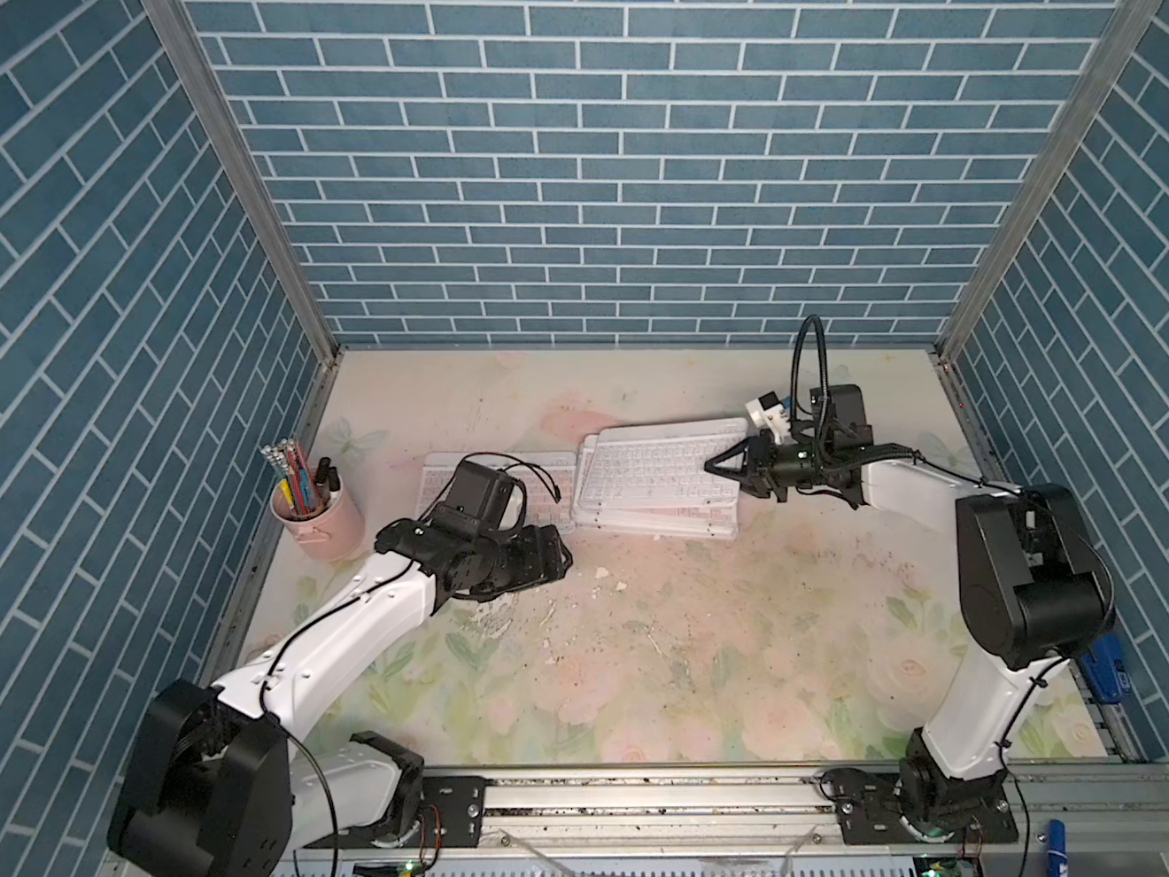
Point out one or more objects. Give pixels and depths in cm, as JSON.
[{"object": "coloured pens bundle", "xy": [307, 493], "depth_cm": 88.9}]
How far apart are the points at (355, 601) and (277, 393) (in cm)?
71.2
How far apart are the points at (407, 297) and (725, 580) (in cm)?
74.1
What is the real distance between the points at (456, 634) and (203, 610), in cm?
35.4
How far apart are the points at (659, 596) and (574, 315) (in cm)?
54.4
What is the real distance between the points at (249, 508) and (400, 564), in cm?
58.6
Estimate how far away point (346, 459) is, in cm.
107.4
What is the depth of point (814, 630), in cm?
89.8
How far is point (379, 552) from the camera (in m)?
0.582
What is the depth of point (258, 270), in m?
1.054
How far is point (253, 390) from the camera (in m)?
1.023
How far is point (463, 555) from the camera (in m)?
0.609
